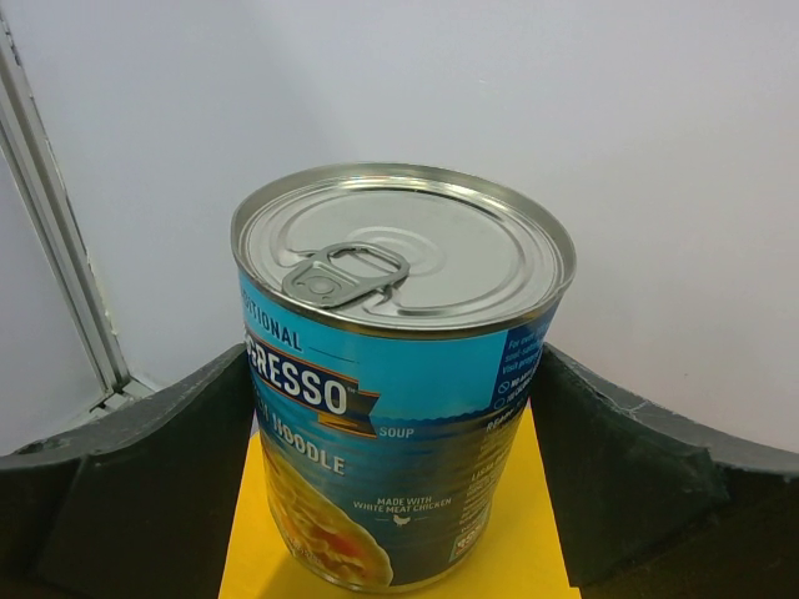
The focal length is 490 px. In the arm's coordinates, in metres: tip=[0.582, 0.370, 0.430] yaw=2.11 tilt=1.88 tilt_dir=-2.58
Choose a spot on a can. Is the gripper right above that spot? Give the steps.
Can: at (403, 286)
Where the gripper would land: (393, 356)
Offset right in the picture ~ -0.001 m
Offset up in the picture ~ -0.031 m, after correcting for the viewing angle (in raw pixels, the point is above the landing spot)
Picture right, in the arm's axes = (cos(yaw), sin(yaw)) = (cos(2.11), sin(2.11)) = (-0.513, 0.858)
Picture up, in the arm's axes = (-sin(yaw), cos(yaw)) = (-0.858, -0.513)
Move = offset right * picture right + offset up * picture up = -0.001 * (-0.513, 0.858) + (-0.031) * (-0.858, -0.513) = (0.027, 0.015) m
New position = tip + move = (0.582, 0.370) + (0.027, 0.015) = (0.609, 0.385) m
Length of the move = sqrt(0.027**2 + 0.015**2) = 0.031 m
Lined up (within 0.02 m)? 0.031 >= 0.02, so no
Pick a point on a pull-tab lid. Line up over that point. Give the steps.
Pull-tab lid: at (376, 248)
Where the gripper would land: (393, 356)
Offset right in the picture ~ -0.007 m
Offset up in the picture ~ -0.017 m, after correcting for the viewing angle (in raw pixels, the point is above the landing spot)
Picture right, in the arm's axes = (cos(yaw), sin(yaw)) = (cos(2.11), sin(2.11)) = (-0.513, 0.858)
Picture up, in the arm's axes = (-sin(yaw), cos(yaw)) = (-0.858, -0.513)
Move = offset right * picture right + offset up * picture up = -0.007 * (-0.513, 0.858) + (-0.017) * (-0.858, -0.513) = (0.018, 0.003) m
New position = tip + move = (0.582, 0.370) + (0.018, 0.003) = (0.600, 0.373) m
Length of the move = sqrt(0.018**2 + 0.003**2) = 0.018 m
Already lined up (within 0.02 m)? 0.018 < 0.02, so yes
